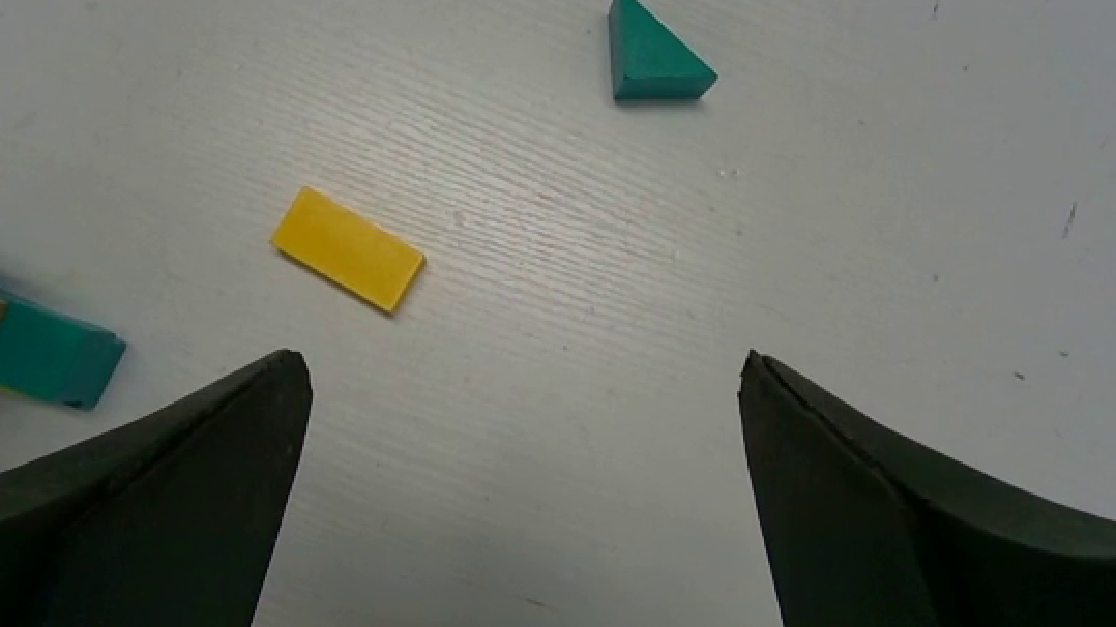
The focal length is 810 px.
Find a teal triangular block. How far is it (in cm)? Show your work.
Location: (655, 50)
Edges: (614, 93), (670, 32)
Size in the image = sqrt((670 - 614)^2 + (93 - 32)^2) = 83 px
Actual size: about 3.0 cm
Distance = focal length * actual size / size in the image = 810 * 3.0 / 83 = 29.3 cm
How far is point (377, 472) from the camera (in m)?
0.292
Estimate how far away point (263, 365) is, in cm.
13.3
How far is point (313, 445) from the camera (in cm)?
29.0
